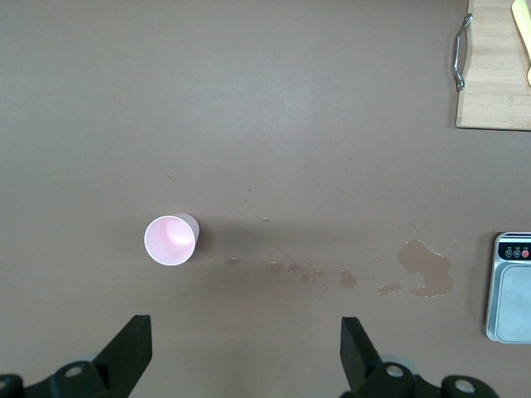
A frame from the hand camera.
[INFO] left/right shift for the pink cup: Left by 159 mm.
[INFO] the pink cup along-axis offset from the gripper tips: 388 mm.
